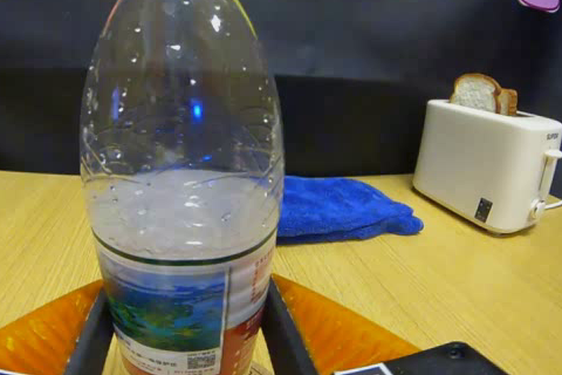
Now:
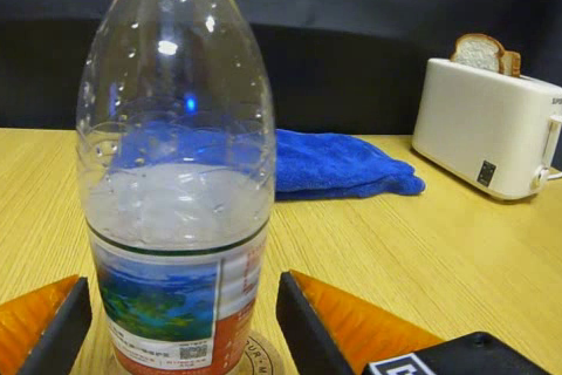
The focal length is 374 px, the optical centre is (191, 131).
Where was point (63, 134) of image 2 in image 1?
[76, 178]
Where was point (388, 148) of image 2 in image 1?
[388, 189]
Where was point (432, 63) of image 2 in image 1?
[431, 105]
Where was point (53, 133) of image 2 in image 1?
[67, 178]
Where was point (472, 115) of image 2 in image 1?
[470, 154]
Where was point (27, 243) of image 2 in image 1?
[47, 284]
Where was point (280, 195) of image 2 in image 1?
[283, 235]
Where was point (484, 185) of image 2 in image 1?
[481, 221]
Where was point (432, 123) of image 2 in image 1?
[431, 164]
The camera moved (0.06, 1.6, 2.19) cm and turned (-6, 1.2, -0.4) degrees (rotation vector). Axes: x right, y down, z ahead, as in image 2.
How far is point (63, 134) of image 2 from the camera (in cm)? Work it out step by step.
Match in image 1: (76, 178)
Lens distortion: too large to triangulate
Depth by eye ~ 49.1 cm
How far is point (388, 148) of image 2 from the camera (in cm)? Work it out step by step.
Match in image 1: (388, 189)
Lens distortion: too large to triangulate
Depth by eye ~ 45.8 cm
